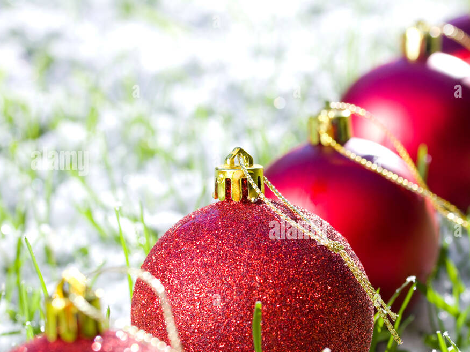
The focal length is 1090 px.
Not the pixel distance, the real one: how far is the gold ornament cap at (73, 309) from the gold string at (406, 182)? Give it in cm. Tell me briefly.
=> Estimated: 12.6 centimeters.
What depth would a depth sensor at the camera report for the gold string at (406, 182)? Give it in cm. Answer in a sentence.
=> I'd estimate 32.5 centimeters.
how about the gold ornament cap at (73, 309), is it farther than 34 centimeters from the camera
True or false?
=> false
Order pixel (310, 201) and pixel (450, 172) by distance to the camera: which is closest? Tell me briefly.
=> Pixel (310, 201), it seems.
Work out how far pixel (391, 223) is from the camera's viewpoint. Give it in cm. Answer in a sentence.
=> Pixel (391, 223) sits about 31.9 centimeters away.
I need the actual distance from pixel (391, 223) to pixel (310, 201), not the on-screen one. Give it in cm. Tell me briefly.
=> About 2.5 centimeters.
